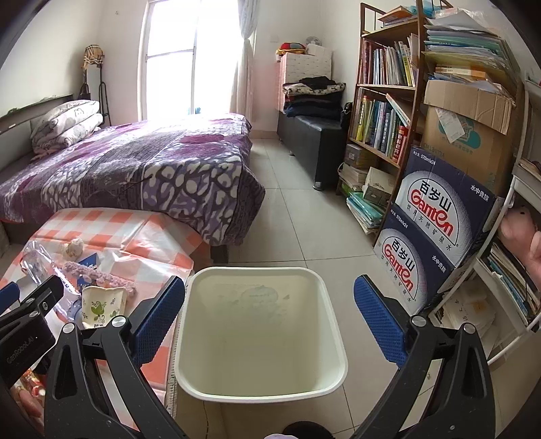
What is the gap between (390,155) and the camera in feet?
2.384

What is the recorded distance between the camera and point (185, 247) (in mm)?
529

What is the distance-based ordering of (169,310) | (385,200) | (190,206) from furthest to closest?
(385,200), (190,206), (169,310)

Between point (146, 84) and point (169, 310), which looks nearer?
point (169, 310)

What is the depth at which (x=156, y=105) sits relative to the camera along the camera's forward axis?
6.884ft

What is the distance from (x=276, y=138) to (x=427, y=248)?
2.222 m

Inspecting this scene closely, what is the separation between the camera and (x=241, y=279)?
356 mm

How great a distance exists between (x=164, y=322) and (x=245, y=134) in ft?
3.132

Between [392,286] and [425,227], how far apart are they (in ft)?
0.851

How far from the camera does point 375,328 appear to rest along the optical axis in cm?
7.8

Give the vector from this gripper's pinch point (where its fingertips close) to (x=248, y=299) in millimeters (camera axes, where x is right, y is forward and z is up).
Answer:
(-44, 258, -118)

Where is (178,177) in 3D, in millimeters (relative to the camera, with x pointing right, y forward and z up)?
(-244, 509, 114)

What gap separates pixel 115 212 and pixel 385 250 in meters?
0.934

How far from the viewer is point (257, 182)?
0.592m

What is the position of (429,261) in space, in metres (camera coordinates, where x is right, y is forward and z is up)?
(0.486, 0.495, -0.124)

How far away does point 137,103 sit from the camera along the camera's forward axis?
193.3 centimetres

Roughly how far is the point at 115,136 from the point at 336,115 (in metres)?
1.703

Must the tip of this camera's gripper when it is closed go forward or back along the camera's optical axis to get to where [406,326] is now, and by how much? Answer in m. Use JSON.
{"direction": "back", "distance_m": 0.068}

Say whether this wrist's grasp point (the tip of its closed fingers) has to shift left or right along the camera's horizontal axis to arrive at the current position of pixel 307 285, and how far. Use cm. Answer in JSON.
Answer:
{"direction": "right", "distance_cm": 6.5}

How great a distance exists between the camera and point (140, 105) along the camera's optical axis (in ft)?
6.518

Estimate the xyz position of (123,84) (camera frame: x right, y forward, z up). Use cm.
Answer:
(-186.7, 171.8, 173.4)

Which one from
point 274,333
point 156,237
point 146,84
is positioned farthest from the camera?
point 146,84

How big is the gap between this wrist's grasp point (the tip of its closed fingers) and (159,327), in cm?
7.5

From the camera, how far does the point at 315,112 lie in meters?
1.525

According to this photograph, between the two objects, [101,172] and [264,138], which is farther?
[264,138]

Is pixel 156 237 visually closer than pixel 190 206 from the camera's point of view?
Yes

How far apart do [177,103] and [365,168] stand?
93.35 inches
